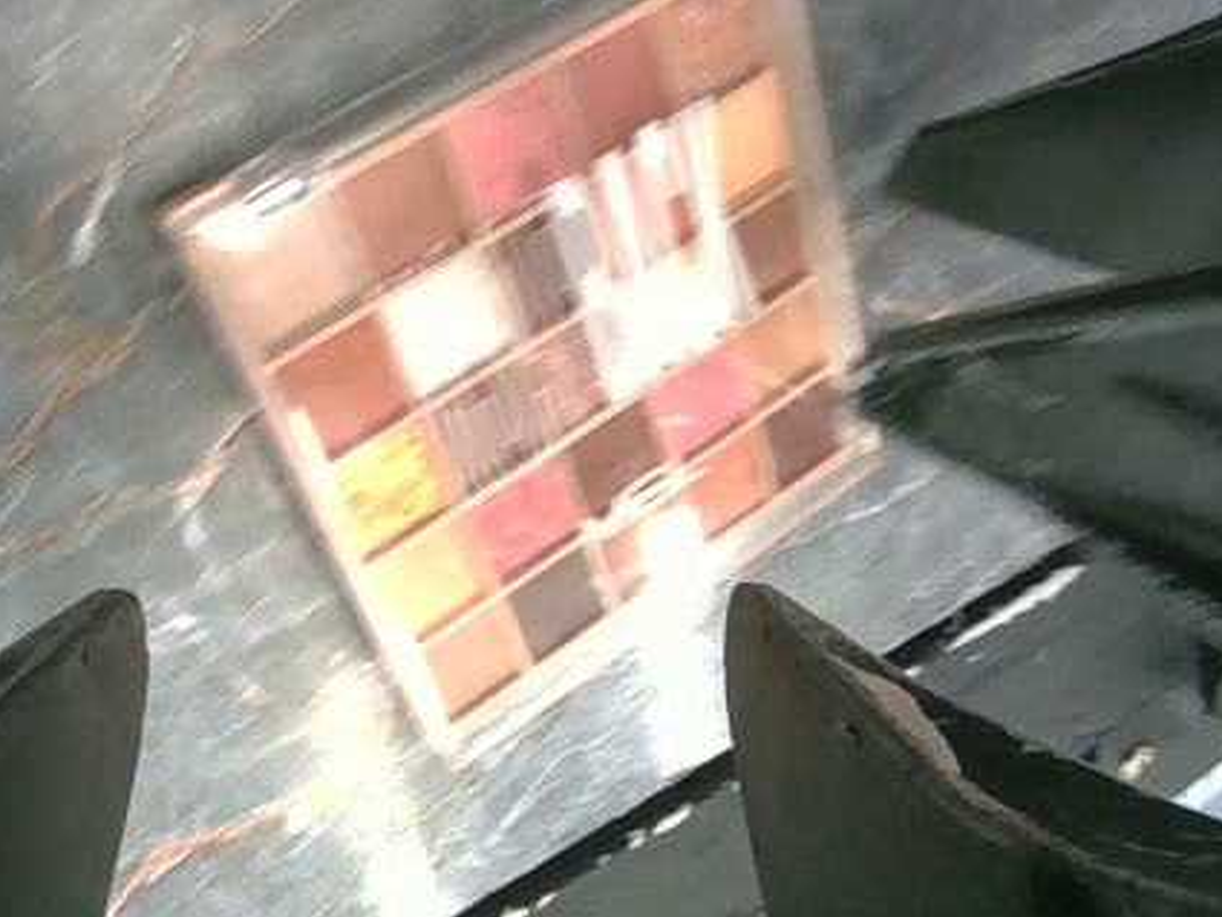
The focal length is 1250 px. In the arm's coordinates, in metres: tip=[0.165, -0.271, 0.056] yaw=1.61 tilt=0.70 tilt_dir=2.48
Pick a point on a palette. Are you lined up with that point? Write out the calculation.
Palette: at (523, 298)
Where the gripper would land if lowered vertically: (278, 486)
Error right in the picture ≈ 0.042 m
Error up in the picture ≈ 0.024 m
Picture right, in the arm's axes = (cos(yaw), sin(yaw)) = (cos(1.61), sin(1.61)) = (-0.039, 0.999)
Picture up, in the arm's axes = (-sin(yaw), cos(yaw)) = (-0.999, -0.039)
Move = error right · picture right + error up · picture up = 0.042 · (-0.039, 0.999) + 0.024 · (-0.999, -0.039) = (-0.026, 0.041) m
Goal = tip + move = (0.165, -0.271) + (-0.026, 0.041) = (0.139, -0.230) m
Distance to move = √((-0.026)² + 0.041²) = 0.049 m
Lined up (within 0.02 m)? 0.049 ≥ 0.02, so no
